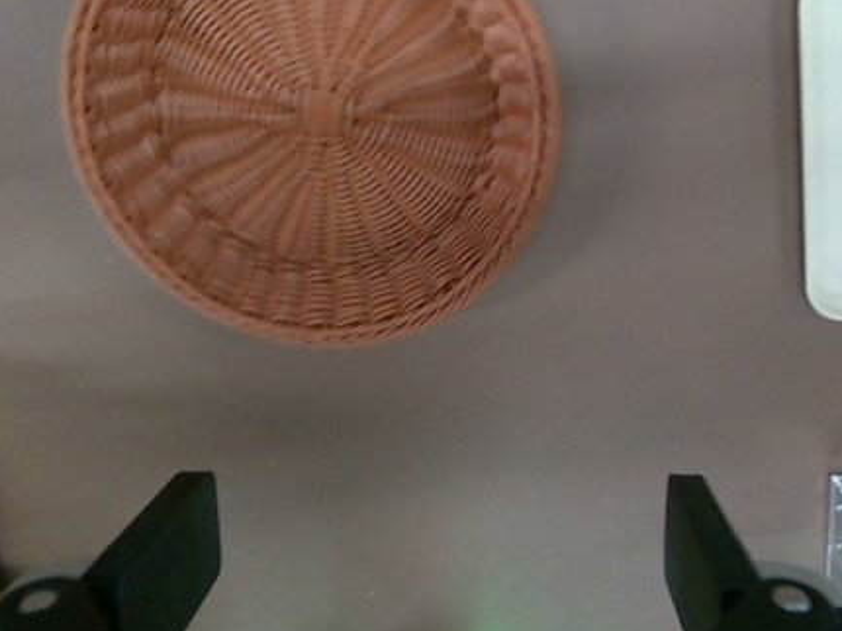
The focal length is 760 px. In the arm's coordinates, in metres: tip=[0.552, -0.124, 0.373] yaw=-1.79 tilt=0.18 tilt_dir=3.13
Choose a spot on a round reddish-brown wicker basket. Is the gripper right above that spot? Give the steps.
Round reddish-brown wicker basket: pixel (314, 98)
Going straight down, the gripper lands at: (462, 140)
Gap right in the image ≈ -0.095 m
Gap up in the image ≈ 0.028 m
Image right, in the arm's axes = (cos(yaw), sin(yaw)) = (cos(-1.79), sin(-1.79)) = (-0.217, -0.976)
Image up, in the arm's axes = (-sin(yaw), cos(yaw)) = (0.976, -0.217)
Move = gap right × image right + gap up × image up = -0.095 × (-0.217, -0.976) + 0.028 × (0.976, -0.217) = (0.048, 0.087) m
New position = tip + move = (0.552, -0.124) + (0.048, 0.087) = (0.600, -0.037) m
Length of the move = √(0.048² + 0.087²) = 0.099 m
Lined up (within 0.02 m)? 0.099 ≥ 0.02, so no
